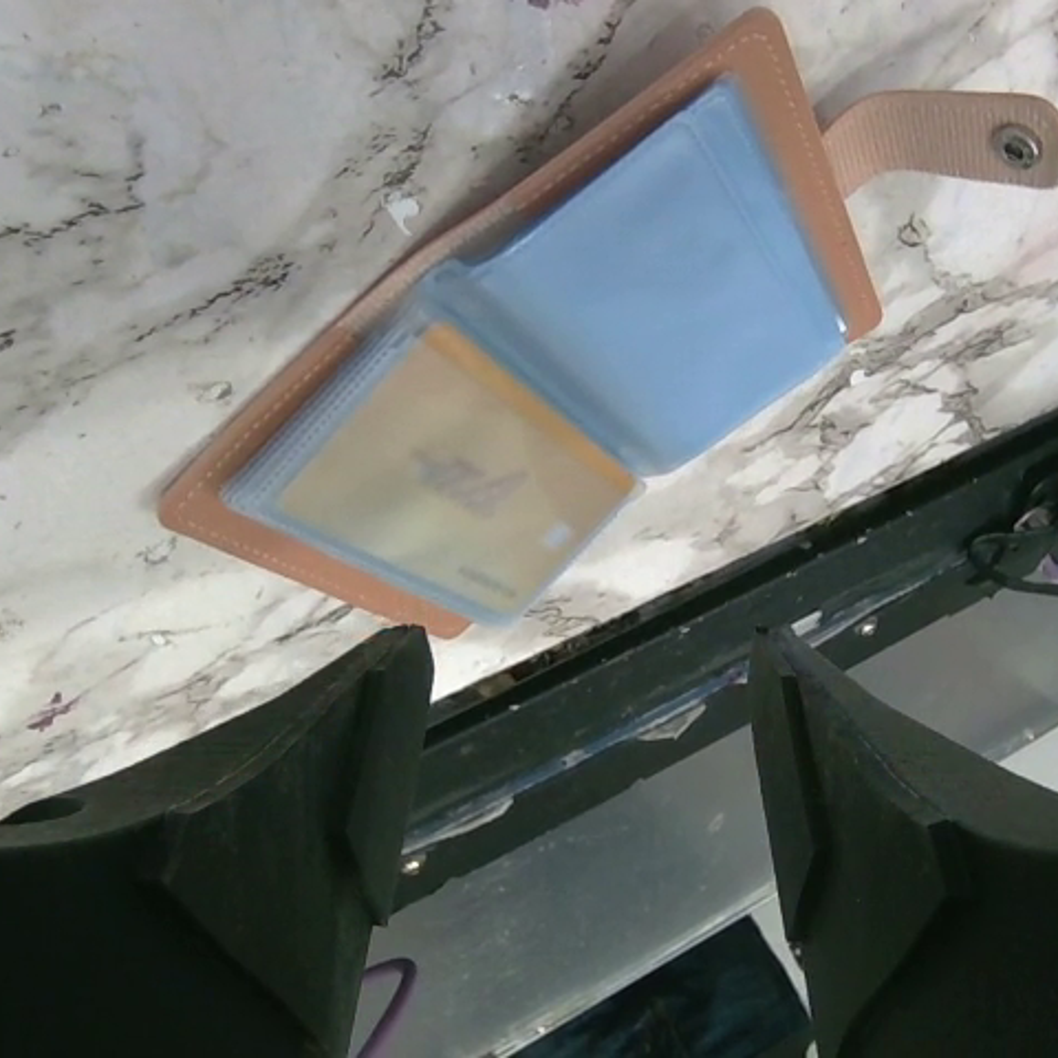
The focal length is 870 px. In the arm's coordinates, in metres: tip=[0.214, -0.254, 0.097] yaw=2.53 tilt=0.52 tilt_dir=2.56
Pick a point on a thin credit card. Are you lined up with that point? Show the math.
Thin credit card: pixel (450, 479)
Going straight down, the gripper lands at: (432, 410)
Offset right in the picture ~ 0.000 m
Offset up in the picture ~ -0.021 m
Picture right, in the arm's axes = (cos(yaw), sin(yaw)) = (cos(2.53), sin(2.53)) = (-0.819, 0.574)
Picture up, in the arm's axes = (-sin(yaw), cos(yaw)) = (-0.574, -0.819)
Move = offset right * picture right + offset up * picture up = 0.000 * (-0.819, 0.574) + (-0.021) * (-0.574, -0.819) = (0.012, 0.017) m
Target = tip + move = (0.214, -0.254) + (0.012, 0.017) = (0.226, -0.237) m
Length of the move = sqrt(0.012**2 + 0.017**2) = 0.021 m
Lined up (within 0.02 m)? 0.021 >= 0.02, so no
